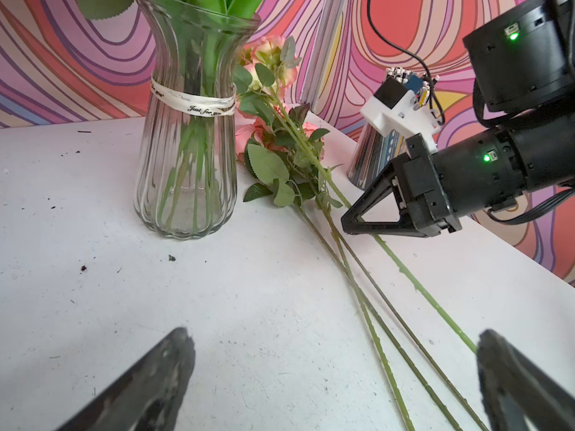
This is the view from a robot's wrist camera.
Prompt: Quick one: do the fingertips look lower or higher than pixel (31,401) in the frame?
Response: The fingertips are higher in the frame.

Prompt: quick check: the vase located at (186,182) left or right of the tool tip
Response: It's left for the vase located at (186,182).

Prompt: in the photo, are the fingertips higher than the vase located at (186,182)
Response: No.

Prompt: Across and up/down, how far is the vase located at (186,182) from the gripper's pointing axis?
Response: The gripper should go 5.4 inches left and 1.4 inches down.

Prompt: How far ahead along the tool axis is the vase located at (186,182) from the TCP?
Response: 7.3 inches along the approach axis.

